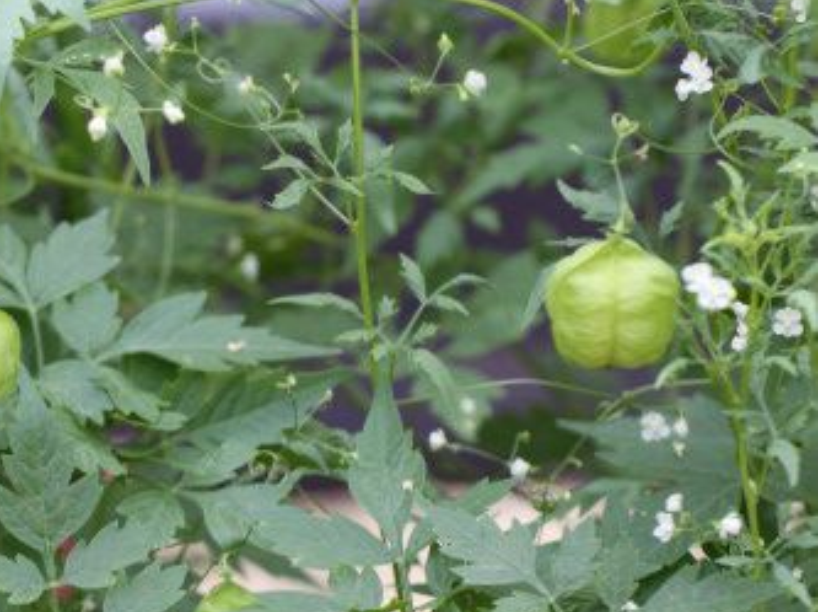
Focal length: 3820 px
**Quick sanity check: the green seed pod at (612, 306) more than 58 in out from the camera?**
No

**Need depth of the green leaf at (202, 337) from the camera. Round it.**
96 cm

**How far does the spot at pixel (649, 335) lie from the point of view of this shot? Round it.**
85 cm

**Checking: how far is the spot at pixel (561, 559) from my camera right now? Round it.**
84 cm

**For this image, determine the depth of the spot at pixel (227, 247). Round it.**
125 cm

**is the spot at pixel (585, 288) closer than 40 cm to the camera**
No

